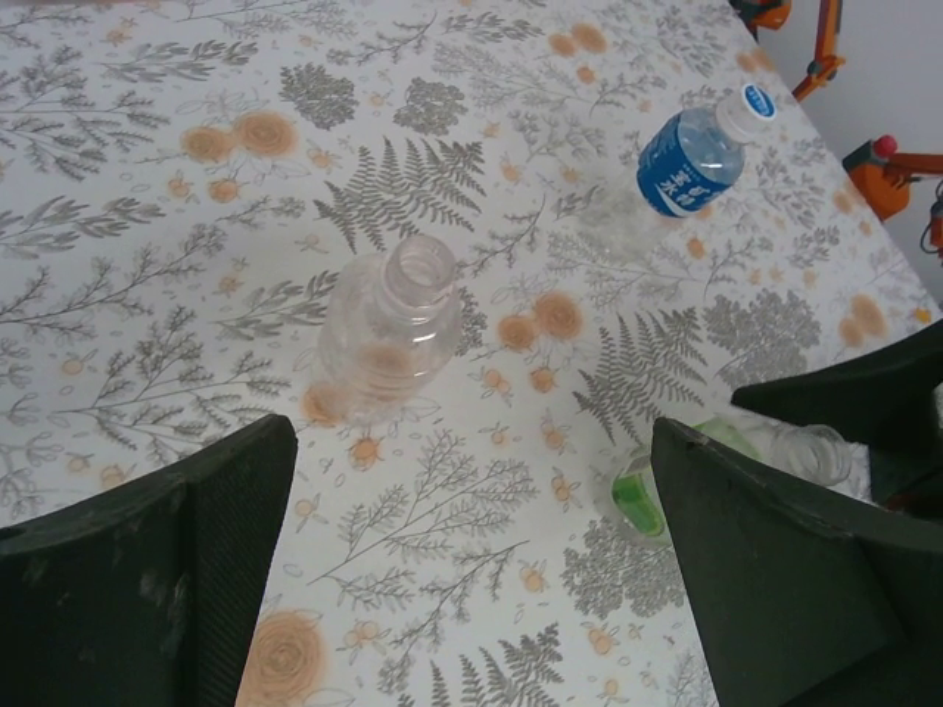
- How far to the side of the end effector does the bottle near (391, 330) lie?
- About 34 millimeters left, I think.
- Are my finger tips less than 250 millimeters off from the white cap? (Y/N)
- N
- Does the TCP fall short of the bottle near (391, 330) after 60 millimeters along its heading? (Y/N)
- Y
